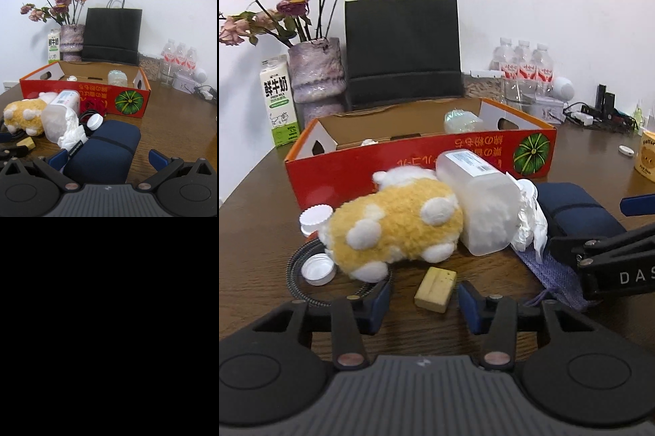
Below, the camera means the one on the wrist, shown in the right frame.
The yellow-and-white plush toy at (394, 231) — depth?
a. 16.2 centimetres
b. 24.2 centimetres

a

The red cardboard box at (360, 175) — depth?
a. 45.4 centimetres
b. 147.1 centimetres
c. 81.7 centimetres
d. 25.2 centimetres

d

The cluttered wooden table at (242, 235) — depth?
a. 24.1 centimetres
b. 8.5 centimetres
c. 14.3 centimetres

a

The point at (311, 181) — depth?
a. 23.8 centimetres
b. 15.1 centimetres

a

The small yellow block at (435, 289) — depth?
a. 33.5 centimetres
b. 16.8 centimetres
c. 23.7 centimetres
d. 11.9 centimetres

b

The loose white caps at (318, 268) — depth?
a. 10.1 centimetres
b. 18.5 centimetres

b

